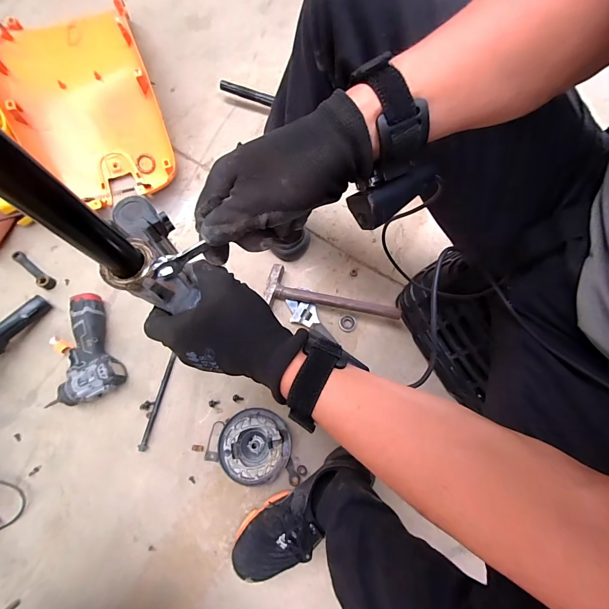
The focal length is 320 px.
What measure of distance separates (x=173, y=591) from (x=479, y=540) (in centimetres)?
58.8

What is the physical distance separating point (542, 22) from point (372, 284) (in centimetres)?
52.3

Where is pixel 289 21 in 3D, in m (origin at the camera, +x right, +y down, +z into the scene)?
(-0.045, -0.867, 0.968)

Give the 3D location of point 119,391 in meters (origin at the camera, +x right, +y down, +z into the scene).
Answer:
(-0.357, 0.167, 0.609)

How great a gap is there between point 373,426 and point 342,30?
0.344 meters

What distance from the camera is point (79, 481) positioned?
1.877 feet

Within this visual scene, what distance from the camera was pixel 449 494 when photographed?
0.178 meters

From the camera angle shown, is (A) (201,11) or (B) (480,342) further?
(A) (201,11)

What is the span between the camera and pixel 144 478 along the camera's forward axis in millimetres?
572

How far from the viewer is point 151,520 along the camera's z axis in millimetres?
553

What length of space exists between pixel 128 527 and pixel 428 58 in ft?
2.462

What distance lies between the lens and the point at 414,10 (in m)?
0.275

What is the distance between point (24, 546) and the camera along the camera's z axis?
1.795 ft

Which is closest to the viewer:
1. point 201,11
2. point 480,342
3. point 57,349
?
point 480,342

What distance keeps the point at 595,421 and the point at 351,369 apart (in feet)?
0.667

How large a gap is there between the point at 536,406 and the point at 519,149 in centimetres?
25.4

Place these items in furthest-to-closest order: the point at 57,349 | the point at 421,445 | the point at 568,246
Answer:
the point at 57,349 > the point at 568,246 > the point at 421,445

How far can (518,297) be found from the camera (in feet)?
1.105

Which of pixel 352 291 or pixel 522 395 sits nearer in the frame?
pixel 522 395

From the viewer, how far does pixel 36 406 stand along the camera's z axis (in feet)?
1.987

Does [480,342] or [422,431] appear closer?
[422,431]

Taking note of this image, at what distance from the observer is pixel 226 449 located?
54.0cm

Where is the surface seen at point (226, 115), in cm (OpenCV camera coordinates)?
(-20.8, -50.3, 84.0)
